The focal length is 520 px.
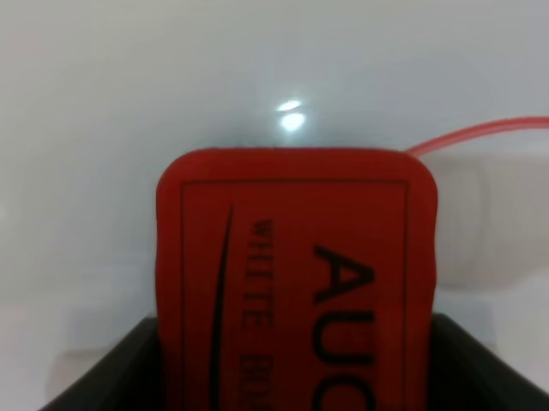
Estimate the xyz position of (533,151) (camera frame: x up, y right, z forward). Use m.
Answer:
(0.013, 0.064, 0.129)

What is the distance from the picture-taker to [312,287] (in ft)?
0.329

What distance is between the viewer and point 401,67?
12.7 centimetres

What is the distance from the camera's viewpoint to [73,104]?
0.423 feet

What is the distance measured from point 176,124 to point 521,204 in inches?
3.44

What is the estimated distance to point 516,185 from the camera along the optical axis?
129mm

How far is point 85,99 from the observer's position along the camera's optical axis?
0.129 m

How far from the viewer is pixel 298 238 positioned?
10.0 cm

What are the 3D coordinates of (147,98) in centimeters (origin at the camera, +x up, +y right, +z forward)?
(2.6, -3.1, 12.8)

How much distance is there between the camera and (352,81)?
127 mm

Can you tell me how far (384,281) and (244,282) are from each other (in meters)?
0.027

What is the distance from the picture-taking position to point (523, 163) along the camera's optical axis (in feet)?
0.423

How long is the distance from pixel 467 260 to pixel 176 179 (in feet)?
0.249

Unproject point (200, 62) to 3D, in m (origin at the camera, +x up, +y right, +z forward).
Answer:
(0.034, -0.018, 0.128)

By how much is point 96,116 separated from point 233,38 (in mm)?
39

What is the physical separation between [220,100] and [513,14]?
74 mm

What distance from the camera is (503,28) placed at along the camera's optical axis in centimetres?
12.7

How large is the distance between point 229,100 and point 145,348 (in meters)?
0.062
